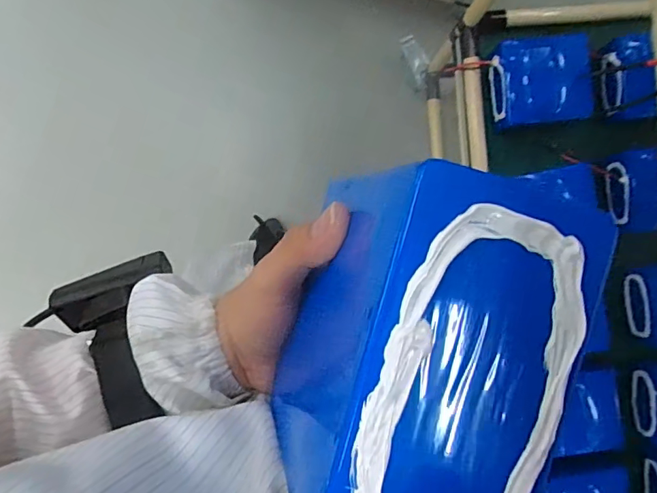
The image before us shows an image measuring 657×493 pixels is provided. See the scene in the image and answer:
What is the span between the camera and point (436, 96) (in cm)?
113.2

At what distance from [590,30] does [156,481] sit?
92.2 cm

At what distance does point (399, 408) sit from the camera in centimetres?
15.0

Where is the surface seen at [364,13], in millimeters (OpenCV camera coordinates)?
(89, -572, 1212)

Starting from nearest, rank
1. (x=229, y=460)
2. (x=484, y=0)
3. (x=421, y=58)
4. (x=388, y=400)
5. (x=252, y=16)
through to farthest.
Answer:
(x=388, y=400), (x=229, y=460), (x=484, y=0), (x=421, y=58), (x=252, y=16)

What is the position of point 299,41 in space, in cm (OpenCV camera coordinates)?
(-7.7, -55.0, 132.4)

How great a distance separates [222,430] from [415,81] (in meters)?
1.088

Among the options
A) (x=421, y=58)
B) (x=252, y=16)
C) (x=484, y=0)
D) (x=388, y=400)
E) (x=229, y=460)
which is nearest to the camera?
(x=388, y=400)

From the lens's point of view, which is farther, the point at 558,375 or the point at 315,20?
the point at 315,20

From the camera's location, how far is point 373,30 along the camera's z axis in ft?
4.006

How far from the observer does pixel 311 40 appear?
4.294 ft

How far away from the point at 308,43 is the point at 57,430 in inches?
49.06

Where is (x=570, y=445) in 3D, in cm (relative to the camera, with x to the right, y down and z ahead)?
(40.3, 33.1, 81.8)

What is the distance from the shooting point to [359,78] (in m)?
1.292

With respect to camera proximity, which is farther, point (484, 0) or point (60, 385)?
point (484, 0)

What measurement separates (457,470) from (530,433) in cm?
2.7

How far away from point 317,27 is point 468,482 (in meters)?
1.300

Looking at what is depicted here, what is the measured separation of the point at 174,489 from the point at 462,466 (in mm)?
124

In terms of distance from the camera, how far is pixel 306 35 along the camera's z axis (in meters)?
1.308

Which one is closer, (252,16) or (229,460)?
(229,460)

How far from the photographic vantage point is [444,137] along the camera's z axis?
3.693ft

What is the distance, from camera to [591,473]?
81.2 centimetres

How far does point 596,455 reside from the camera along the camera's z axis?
815 mm
